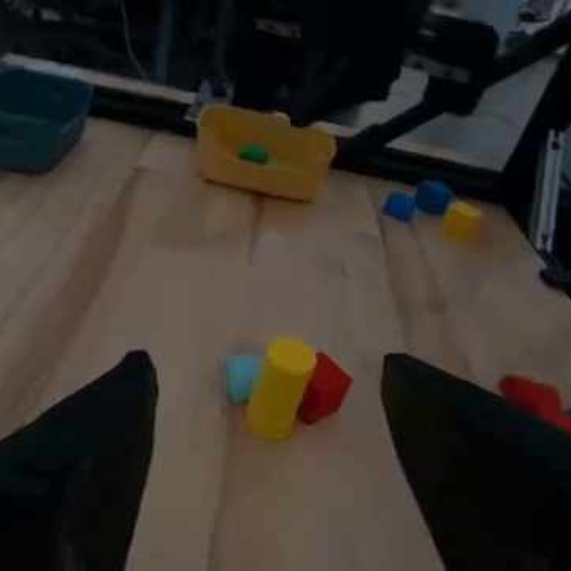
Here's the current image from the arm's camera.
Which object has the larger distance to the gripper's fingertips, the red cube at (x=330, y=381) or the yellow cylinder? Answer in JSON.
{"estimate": "red cube"}

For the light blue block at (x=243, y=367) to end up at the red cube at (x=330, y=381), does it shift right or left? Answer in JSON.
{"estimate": "right"}

